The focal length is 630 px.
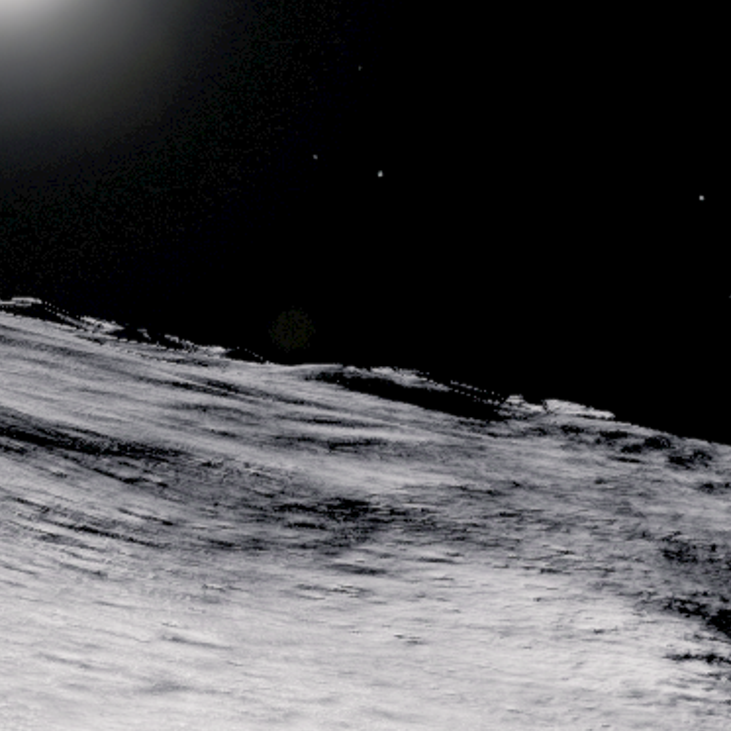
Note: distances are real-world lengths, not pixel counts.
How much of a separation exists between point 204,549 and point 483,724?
1579 centimetres

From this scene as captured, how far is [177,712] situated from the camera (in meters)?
9.09

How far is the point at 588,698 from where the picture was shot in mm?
14835

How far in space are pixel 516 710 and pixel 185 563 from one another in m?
13.4

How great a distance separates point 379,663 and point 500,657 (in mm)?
4693

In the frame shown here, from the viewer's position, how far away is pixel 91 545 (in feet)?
68.8

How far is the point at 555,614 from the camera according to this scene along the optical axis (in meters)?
24.8

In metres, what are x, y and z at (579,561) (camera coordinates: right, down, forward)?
(12.99, 12.22, 36.68)

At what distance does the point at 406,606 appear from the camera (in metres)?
22.5

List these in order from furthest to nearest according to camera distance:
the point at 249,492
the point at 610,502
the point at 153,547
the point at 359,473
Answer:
1. the point at 610,502
2. the point at 359,473
3. the point at 249,492
4. the point at 153,547

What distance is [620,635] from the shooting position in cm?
2279

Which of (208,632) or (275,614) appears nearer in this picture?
(208,632)

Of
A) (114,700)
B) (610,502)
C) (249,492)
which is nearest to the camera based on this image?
(114,700)

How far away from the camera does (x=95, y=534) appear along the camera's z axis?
2252cm

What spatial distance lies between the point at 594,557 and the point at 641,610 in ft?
33.0

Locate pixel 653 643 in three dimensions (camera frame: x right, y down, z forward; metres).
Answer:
(11.00, 10.79, 22.59)

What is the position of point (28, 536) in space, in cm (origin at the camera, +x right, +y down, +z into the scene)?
(-1090, 570, 1984)

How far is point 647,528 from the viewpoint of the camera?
52.1m

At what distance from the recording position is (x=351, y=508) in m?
39.3

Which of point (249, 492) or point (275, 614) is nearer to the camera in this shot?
point (275, 614)

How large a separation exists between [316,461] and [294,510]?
19949 millimetres

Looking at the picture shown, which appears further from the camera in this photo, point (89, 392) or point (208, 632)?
point (89, 392)

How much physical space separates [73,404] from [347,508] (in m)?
25.6
